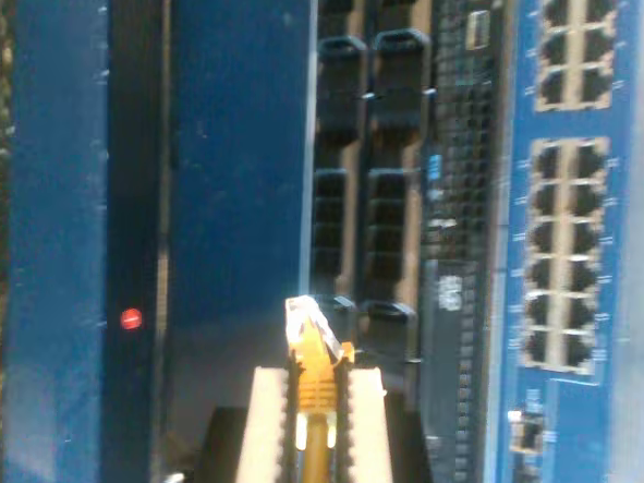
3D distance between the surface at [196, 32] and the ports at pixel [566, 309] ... 9.9 in.
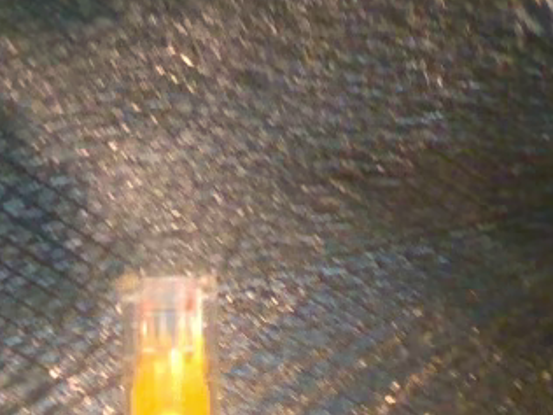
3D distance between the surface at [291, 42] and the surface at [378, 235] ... 3.4 in.
